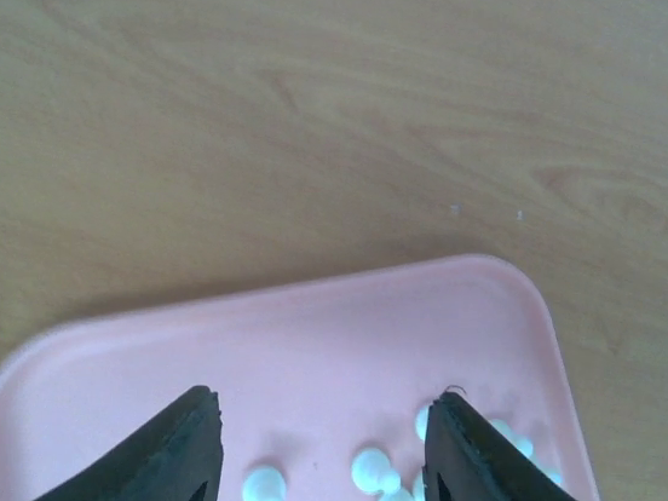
Question: Nearer to camera: point (356, 21), or point (409, 397)?
Answer: point (409, 397)

Question: I need to know which is nearer the camera, the pink tray seen at (154, 370) or point (579, 145).
Answer: pink tray seen at (154, 370)

Question: In terms of depth, which comes first from the camera: point (520, 52) or point (52, 159)?
Answer: point (52, 159)

Question: how far away is the pink tray seen at (154, 370) from point (356, 21)
Measure in cm. Leave out the unit.
Answer: 18.4

Question: how far away is point (409, 416) from the camera in this shot
Measure in cm. Leave out the unit.
Answer: 19.5

Question: Along the viewing direction, how far away is point (284, 180) in cm? Leave out the unit.
Answer: 20.4

Question: Any idea how far point (52, 159) is from point (284, 180) in cm? Leave out the unit.
Answer: 9.1

